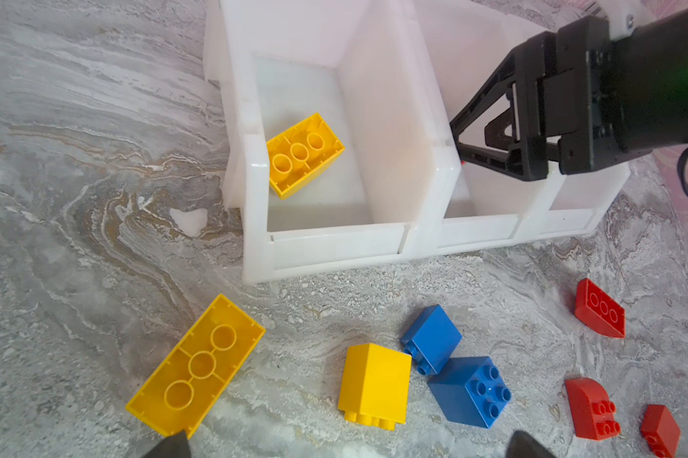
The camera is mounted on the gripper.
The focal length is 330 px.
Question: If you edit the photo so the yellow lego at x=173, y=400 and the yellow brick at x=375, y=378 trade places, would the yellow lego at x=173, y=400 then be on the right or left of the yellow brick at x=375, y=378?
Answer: Right

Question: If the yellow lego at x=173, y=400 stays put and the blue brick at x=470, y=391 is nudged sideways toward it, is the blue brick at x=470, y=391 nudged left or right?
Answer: Left

